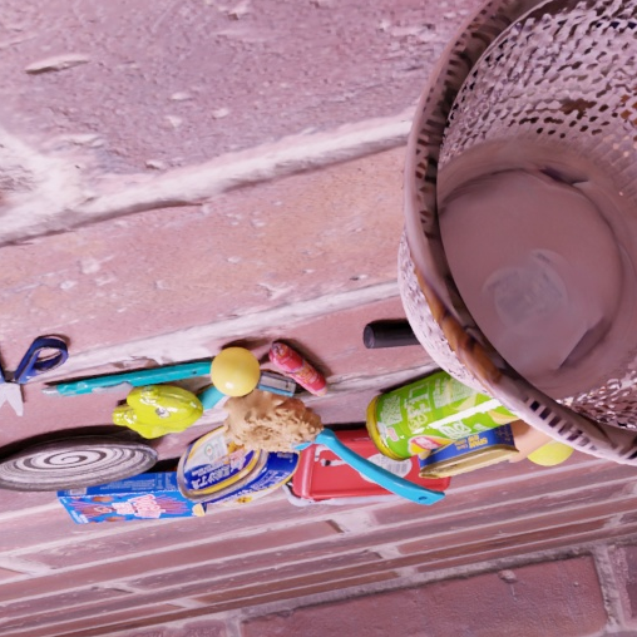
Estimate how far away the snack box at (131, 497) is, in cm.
130.3
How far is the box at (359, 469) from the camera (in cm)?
131.6
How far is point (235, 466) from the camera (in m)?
1.161
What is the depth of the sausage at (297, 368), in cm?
100.2
